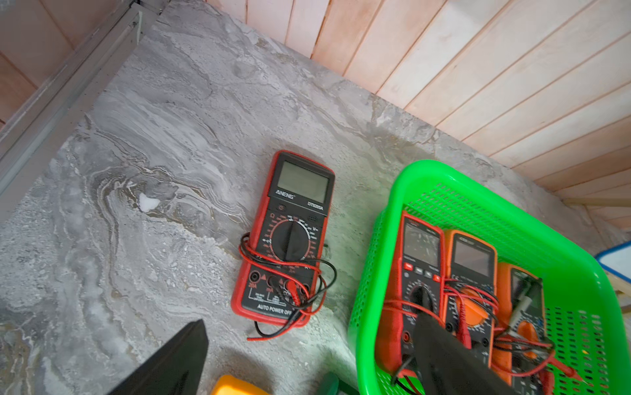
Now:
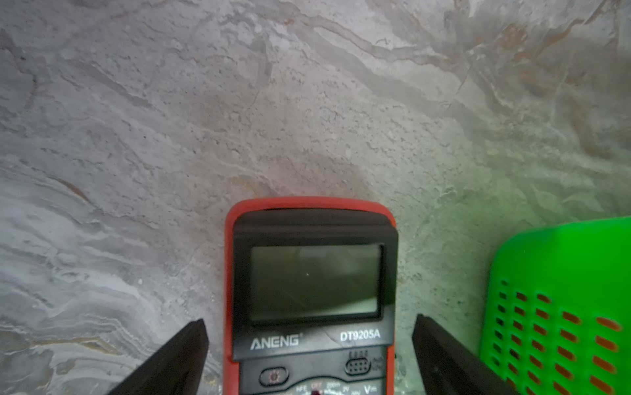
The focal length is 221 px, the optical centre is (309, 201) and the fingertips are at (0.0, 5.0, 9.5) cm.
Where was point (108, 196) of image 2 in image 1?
[224, 137]
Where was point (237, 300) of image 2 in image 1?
[274, 176]
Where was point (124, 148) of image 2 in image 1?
[236, 124]
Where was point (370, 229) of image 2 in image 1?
[325, 172]
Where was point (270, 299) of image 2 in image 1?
[286, 180]
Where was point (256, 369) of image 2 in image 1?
[275, 202]
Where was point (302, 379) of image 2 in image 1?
[291, 213]
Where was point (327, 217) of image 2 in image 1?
[311, 162]
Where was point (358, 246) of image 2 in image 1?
[320, 175]
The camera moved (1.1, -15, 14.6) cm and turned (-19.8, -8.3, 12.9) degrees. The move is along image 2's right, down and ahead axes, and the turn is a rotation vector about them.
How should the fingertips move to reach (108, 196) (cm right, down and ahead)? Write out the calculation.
Same point in image 1: (224, 137)
Lens distortion: small, but non-square pixels can throw off triangulation
Estimated depth ≈ 12.1 cm
Right of the camera = (x - centre x) · depth / focal length = (108 - 309) · 12.1 / 221 = -11.0 cm
Down from the camera = (y - centre y) · depth / focal length = (196 - 201) · 12.1 / 221 = -0.3 cm
From the fingertips = (right, down, depth) - fingertips = (-11.0, -0.3, 12.1) - (0.0, 5.0, 9.5) = (-11.0, -5.3, 2.6) cm
Between the fingers? no
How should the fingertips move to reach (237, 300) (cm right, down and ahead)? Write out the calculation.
Same point in image 1: (274, 176)
Lens distortion: small
Without the rotation = (274, 176) rotated by (19.8, 8.3, -12.9) degrees = (290, 100)
Parallax in y = 100 - 300 = -200 px
Pixels from centre = 100 - 201 = -101 px
Depth = (focal length · move down - pixels from centre · move ahead) / parallax = (221 · (-15) - (-101) · 14.6) / (-200) = (-3315 - (-1474.6)) / (-200) = -1840.4 / (-200) = 9.2 cm
Right of the camera ≈ -3.0 cm
Down from the camera ≈ 3.9 cm
From the fingertips = (right, down, depth) - fingertips = (-3.0, 3.9, 9.2) - (0.0, 5.0, 9.5) = (-3.0, -1.1, -0.3) cm
Between the fingers? maybe
